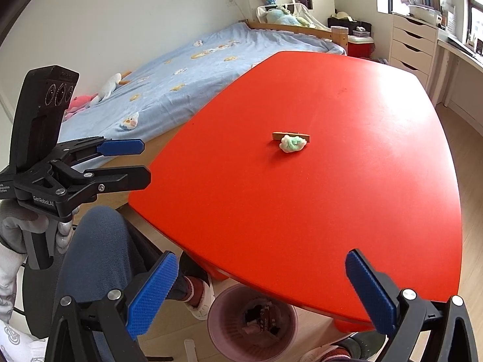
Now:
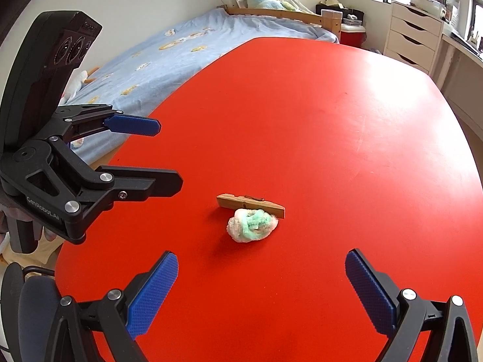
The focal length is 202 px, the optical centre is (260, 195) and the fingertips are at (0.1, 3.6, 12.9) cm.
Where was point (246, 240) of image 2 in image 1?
[290, 150]
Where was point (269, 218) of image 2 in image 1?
[301, 139]
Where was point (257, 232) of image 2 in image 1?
[296, 146]
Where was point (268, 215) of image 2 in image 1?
[301, 138]
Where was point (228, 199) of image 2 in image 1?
[278, 133]
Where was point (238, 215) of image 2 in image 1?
[286, 137]
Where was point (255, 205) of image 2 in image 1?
[294, 134]
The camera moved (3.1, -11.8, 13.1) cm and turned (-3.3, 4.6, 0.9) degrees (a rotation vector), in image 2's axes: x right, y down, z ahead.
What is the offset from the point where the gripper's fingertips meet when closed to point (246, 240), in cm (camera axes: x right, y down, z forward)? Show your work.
Same point in image 1: (290, 150)
Lens distortion: small
Corrected for the turn = (290, 150) rotated by (3.3, -4.6, -0.9) degrees = (273, 138)
Shift in y = 138 - 240 = -102 px
Pixels from centre = 138 - 195 = -57 px
Depth = (focal length * move down - pixels from centre * move ahead) / shift = (202 * (-11.8) - (-57) * 13.1) / (-102) = (-2383.6 - (-746.7)) / (-102) = -1636.9 / (-102) = 16.0 cm
Right of the camera = (x - centre x) * depth / focal length = (246 - 260) * 16.0 / 202 = -1.1 cm
Down from the camera = (y - centre y) * depth / focal length = (240 - 195) * 16.0 / 202 = 3.6 cm
From the fingertips = (right, down, depth) - fingertips = (-1.1, 3.6, 16.0) - (0.1, 3.6, 12.9) = (-1.2, 0.0, 3.1) cm
If I closed now, would that point be between the fingertips? no
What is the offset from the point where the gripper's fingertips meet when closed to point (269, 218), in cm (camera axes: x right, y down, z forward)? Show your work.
Same point in image 1: (301, 139)
Lens distortion: small
Corrected for the turn = (301, 139) rotated by (3.3, -4.6, -0.9) degrees = (284, 127)
Shift in y = 127 - 218 = -91 px
Pixels from centre = 127 - 195 = -68 px
Depth = (focal length * move down - pixels from centre * move ahead) / shift = (202 * (-11.8) - (-68) * 13.1) / (-91) = (-2383.6 - (-890.8)) / (-91) = -1492.8 / (-91) = 16.4 cm
Right of the camera = (x - centre x) * depth / focal length = (269 - 260) * 16.4 / 202 = 0.7 cm
Down from the camera = (y - centre y) * depth / focal length = (218 - 195) * 16.4 / 202 = 1.9 cm
From the fingertips = (right, down, depth) - fingertips = (0.7, 1.9, 16.4) - (0.1, 3.6, 12.9) = (0.6, -1.7, 3.5) cm
If I closed now, would that point be between the fingertips? no
